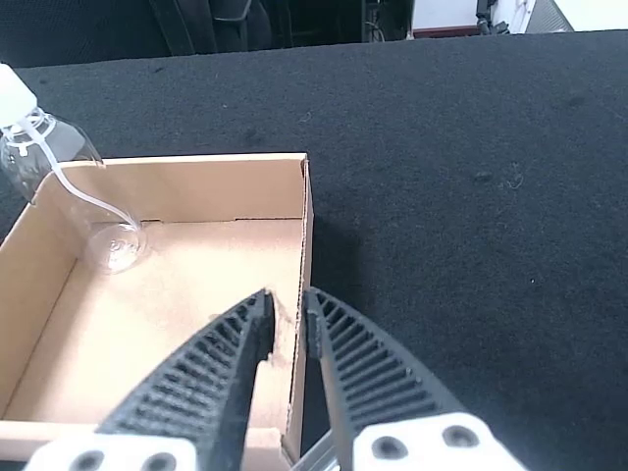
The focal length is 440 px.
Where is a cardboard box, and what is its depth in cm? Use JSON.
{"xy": [228, 218], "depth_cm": 28.5}
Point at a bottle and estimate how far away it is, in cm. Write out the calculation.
Pixel: (53, 164)
Endpoints: (26, 199), (91, 142)
Apparent span = √((91 - 26)² + (199 - 142)²) = 86 px
Real span ≈ 4.3 cm
Depth = focal length · real span / apparent span = 440 · 4.3 / 86 = 22.0 cm
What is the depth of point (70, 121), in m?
0.357
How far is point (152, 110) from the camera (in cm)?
35.1
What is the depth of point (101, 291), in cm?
26.7
